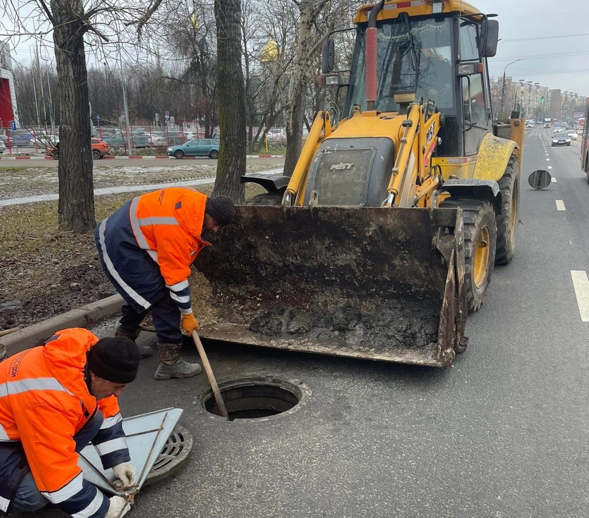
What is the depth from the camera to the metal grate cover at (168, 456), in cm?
319.7
